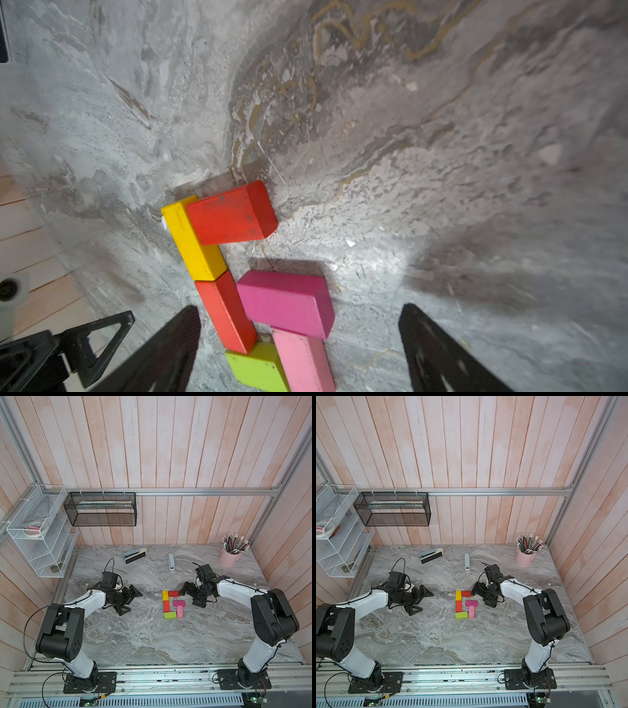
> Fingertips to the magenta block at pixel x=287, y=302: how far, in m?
0.037 meters
